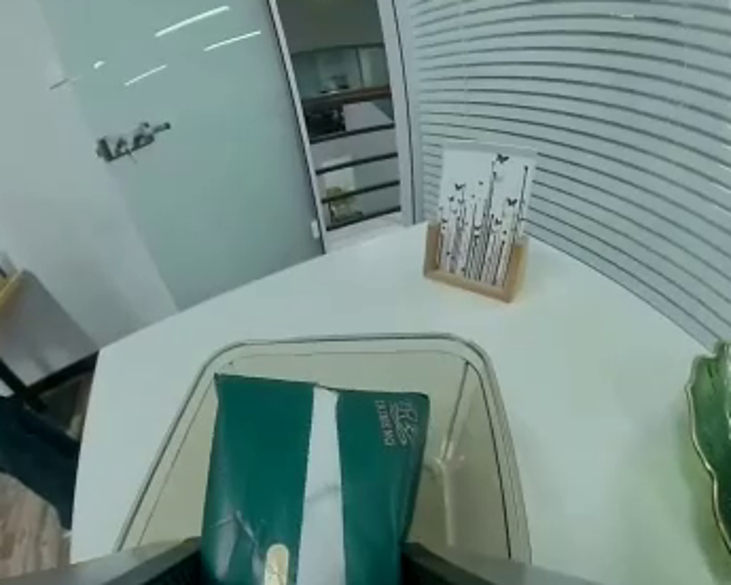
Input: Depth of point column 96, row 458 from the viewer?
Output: Approx. 20.4 cm.
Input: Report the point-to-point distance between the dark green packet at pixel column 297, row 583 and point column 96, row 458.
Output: Approx. 28.2 cm.
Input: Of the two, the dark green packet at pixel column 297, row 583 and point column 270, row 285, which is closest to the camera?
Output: The dark green packet at pixel column 297, row 583.
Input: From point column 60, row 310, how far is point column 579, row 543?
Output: Approx. 211.7 cm.
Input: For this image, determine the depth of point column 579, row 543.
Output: Approx. 14.3 cm.
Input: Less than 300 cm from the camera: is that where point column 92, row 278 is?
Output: Yes.
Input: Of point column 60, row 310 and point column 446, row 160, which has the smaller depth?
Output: Point column 446, row 160.
